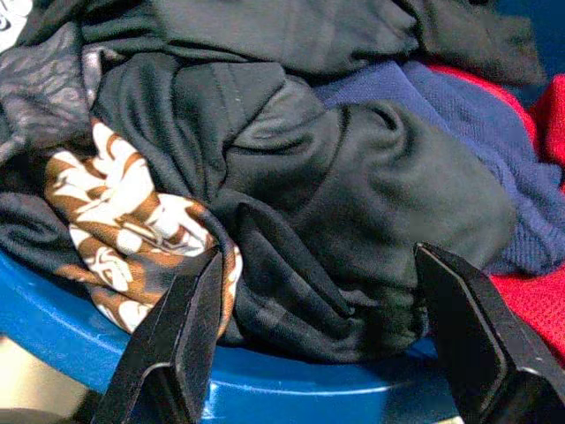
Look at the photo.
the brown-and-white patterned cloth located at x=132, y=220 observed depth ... 4.9 in
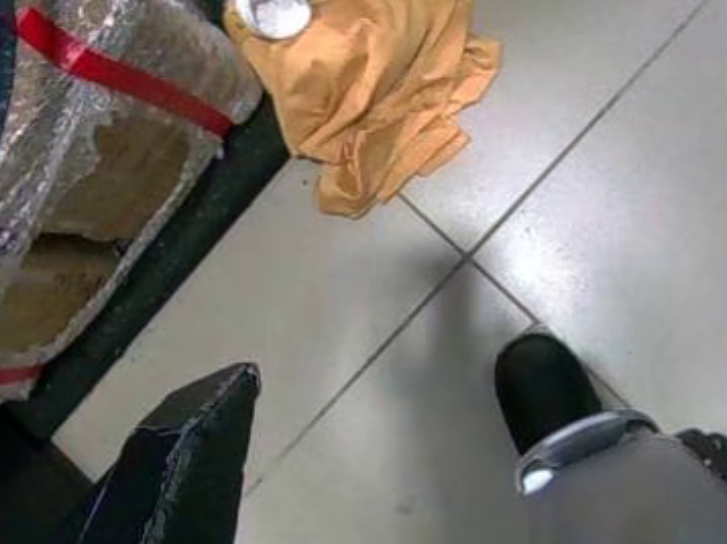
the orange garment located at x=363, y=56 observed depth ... 22.9 in
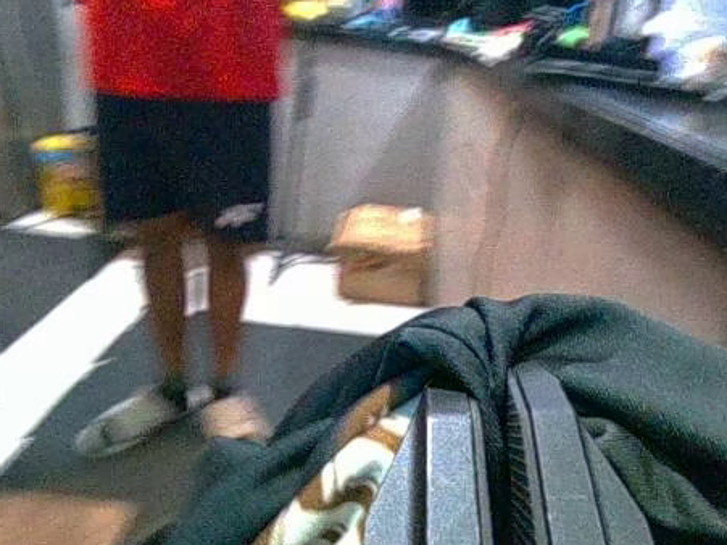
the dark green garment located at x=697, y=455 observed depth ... 3.8 in
